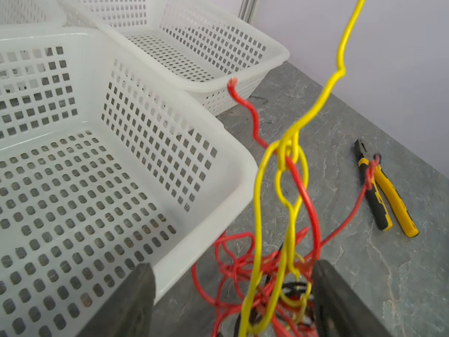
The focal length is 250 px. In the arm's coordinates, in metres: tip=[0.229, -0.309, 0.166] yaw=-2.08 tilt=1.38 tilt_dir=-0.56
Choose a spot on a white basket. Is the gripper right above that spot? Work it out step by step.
White basket: at (54, 171)
Going straight down, the gripper lands: below the picture
Offset right in the picture ≈ -0.147 m
Offset up in the picture ≈ 0.142 m
Picture right, in the arm's axes = (cos(yaw), sin(yaw)) = (cos(-2.08), sin(-2.08)) = (-0.487, -0.873)
Picture up, in the arm's axes = (-sin(yaw), cos(yaw)) = (0.873, -0.487)
Move = offset right * picture right + offset up * picture up = -0.147 * (-0.487, -0.873) + 0.142 * (0.873, -0.487) = (0.196, 0.059) m
New position = tip + move = (0.229, -0.309) + (0.196, 0.059) = (0.425, -0.250) m
Distance to move = sqrt(0.196^2 + 0.059^2) = 0.205 m
Lined up (within 0.02 m)? 0.205 >= 0.02, so no
